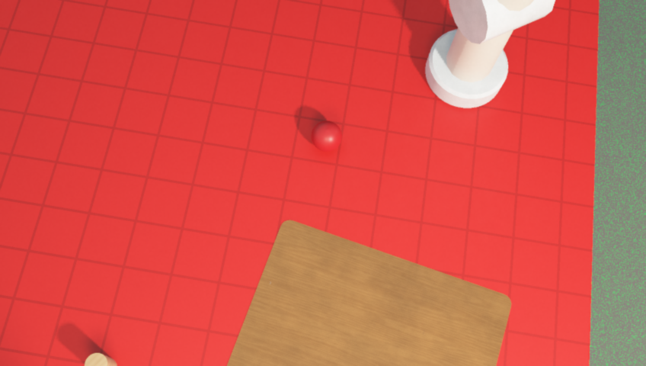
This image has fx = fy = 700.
Operator: Who's farther from the camera here, the point at column 605, row 316 or the point at column 235, row 17?
Robot: Probably the point at column 605, row 316.
Operator: Say the depth of the point at column 396, row 200.
Robot: 901 millimetres, roughly.
Operator: Is the point at column 471, row 41 out past 2000 millimetres from the camera?
Robot: no
Operator: Distance of the point at column 289, row 267 from the lens?
Robot: The depth is 865 millimetres.
Operator: What depth would a depth sensor at the camera report for the point at column 463, row 49?
Robot: I'd say 868 millimetres.
